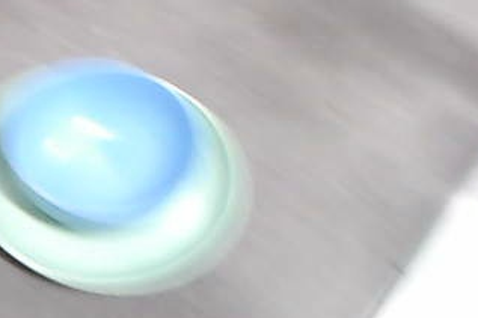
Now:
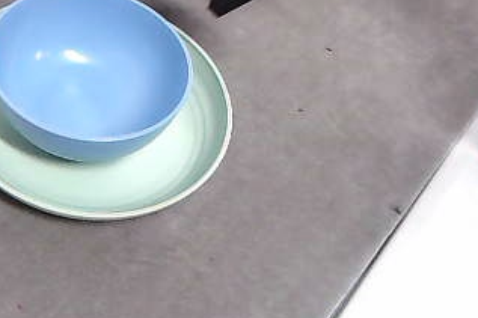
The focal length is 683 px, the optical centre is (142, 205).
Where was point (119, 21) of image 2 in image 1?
[129, 91]
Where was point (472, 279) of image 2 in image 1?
out of view
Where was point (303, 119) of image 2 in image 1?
[307, 180]
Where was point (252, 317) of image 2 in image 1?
out of view
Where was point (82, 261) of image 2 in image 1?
out of view
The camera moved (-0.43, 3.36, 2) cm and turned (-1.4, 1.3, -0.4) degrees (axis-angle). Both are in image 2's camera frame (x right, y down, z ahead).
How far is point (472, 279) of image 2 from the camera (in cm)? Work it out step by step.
Match in image 1: out of view, so can't triangulate
Estimated depth ≈ 47.9 cm
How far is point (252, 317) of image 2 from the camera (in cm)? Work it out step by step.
Match in image 1: out of view, so can't triangulate
Estimated depth ≈ 43.2 cm
